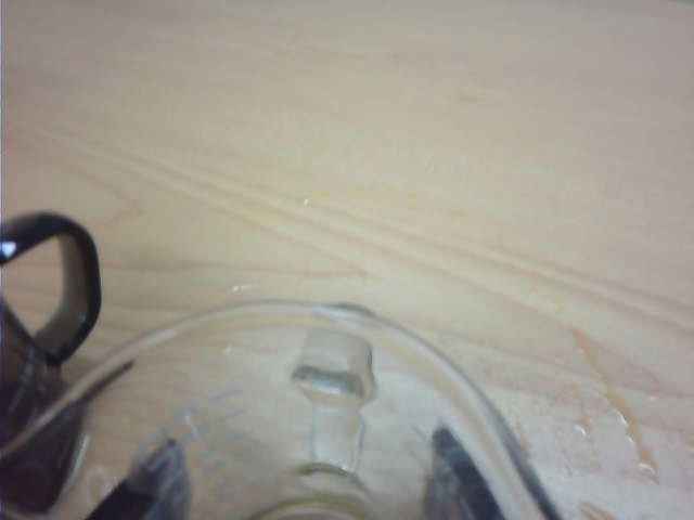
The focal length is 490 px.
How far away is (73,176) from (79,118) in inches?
1.99

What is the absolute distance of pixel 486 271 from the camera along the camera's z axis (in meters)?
0.160

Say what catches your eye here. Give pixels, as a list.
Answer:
- emptied measuring cup (324, 401)

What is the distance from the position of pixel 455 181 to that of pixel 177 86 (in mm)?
159

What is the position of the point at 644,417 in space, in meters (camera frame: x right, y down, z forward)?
(0.072, 0.039, 0.122)

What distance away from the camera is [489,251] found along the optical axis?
0.547 ft

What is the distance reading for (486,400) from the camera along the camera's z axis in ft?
0.409

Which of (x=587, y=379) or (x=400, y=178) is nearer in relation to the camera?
(x=587, y=379)

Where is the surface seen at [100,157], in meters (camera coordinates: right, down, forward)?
(-0.107, -0.043, 0.209)

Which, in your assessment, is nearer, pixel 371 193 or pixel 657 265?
pixel 657 265

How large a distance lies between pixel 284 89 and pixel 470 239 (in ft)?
0.466

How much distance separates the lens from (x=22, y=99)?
0.249 meters

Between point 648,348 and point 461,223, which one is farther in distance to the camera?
point 461,223

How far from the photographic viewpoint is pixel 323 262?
0.163m

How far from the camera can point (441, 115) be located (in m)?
0.237

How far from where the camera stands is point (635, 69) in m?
0.276

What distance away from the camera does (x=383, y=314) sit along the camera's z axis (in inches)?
5.76

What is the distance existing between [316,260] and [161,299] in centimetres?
4.9
